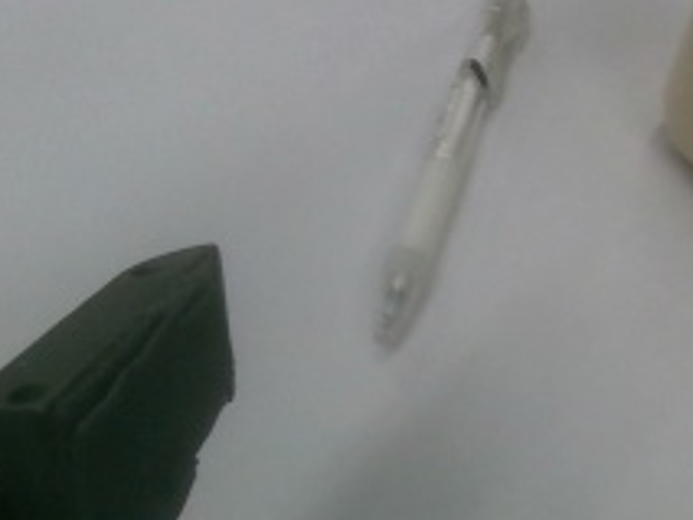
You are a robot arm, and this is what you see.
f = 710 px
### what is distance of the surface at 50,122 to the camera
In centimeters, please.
It's about 21.1 cm away.

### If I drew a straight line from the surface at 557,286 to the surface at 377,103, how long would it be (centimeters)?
Somewhere around 8.0 cm.

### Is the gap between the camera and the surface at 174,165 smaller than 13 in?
yep

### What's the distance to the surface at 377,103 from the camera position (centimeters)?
Depth: 21.4 cm.

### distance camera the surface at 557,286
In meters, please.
Roughly 0.175 m from the viewpoint.

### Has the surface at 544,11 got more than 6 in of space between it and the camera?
yep

